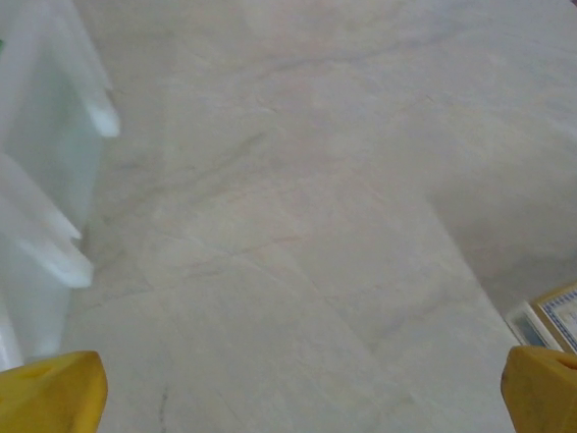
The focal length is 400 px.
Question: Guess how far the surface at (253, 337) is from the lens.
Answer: 0.16 m

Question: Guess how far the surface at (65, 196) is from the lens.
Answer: 0.18 m

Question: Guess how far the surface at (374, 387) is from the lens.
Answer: 0.15 m

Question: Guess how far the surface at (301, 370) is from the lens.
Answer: 0.16 m

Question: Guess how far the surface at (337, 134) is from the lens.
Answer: 0.22 m

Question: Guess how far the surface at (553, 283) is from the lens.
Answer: 0.17 m

